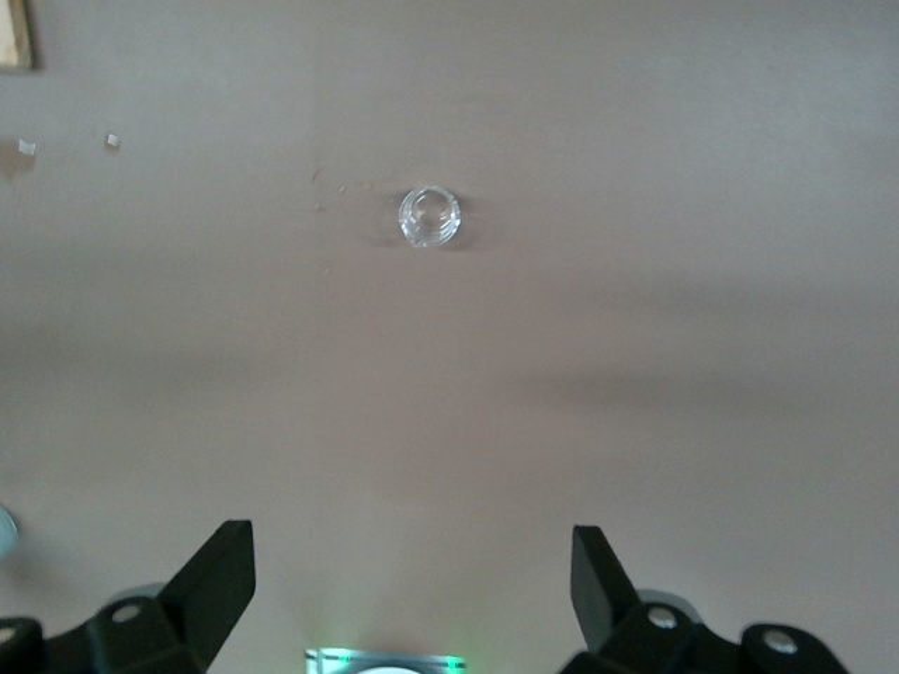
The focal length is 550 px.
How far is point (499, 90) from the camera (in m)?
0.462
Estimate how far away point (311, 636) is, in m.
0.659
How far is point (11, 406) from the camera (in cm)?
56.5
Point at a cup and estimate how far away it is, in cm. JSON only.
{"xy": [429, 219], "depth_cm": 49.8}
